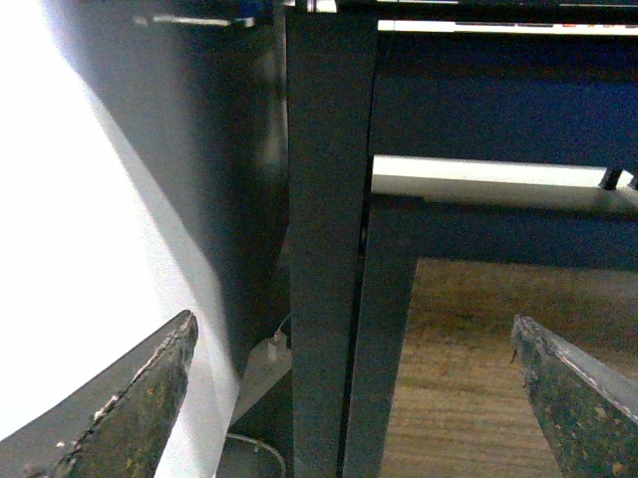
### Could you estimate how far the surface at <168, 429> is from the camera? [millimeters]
The camera is 88 millimeters from the surface at <168, 429>.

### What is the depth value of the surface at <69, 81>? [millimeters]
Maybe 174 millimeters.

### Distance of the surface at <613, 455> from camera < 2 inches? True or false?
false

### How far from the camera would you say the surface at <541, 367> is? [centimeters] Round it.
Depth: 9 centimeters.

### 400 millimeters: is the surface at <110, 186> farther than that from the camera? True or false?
false

